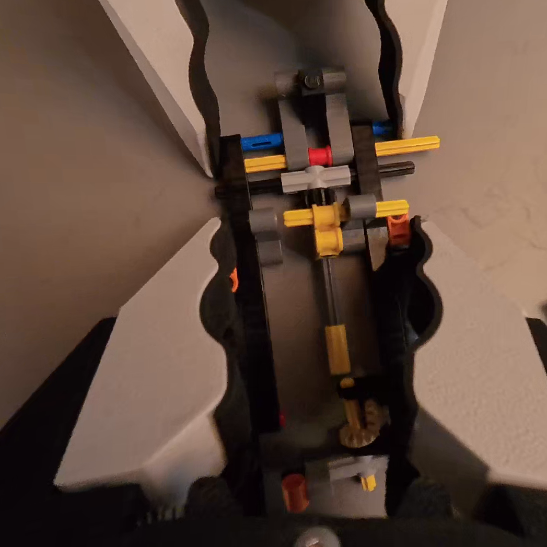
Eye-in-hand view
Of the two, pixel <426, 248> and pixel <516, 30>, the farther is pixel <516, 30>.
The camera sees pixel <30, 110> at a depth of 0.168 m.
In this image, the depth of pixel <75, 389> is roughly 0.079 m.
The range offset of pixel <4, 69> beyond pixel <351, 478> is 0.023 m.
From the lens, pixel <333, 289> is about 0.143 m away.
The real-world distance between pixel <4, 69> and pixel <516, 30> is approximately 0.194 m.
